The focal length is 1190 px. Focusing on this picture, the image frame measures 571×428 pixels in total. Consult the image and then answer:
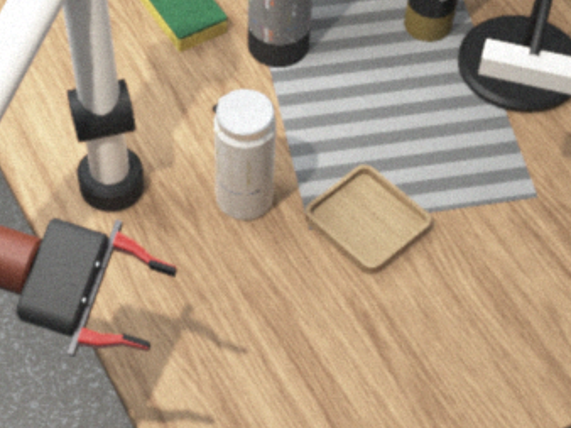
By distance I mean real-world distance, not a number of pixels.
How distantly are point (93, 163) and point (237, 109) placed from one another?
0.581 feet

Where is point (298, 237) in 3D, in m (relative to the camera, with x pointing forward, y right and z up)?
(1.311, 0.014, -0.026)

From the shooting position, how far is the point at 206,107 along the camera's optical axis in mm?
1415

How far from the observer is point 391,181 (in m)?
1.359

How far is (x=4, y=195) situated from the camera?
2484 mm

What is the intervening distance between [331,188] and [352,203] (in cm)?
2.9

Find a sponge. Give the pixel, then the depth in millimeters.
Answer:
(183, 7), 1469 millimeters

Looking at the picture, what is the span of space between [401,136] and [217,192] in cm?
23.7

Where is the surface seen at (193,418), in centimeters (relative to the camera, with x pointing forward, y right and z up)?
(118.0, -9.2, -20.5)

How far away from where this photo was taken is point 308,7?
4.582 feet

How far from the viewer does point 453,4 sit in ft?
4.746

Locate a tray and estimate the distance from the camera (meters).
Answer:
[367,219], 1.324 meters

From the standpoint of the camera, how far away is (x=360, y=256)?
1.295 metres

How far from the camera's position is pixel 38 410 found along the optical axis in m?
2.199

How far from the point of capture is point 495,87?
1.422 metres
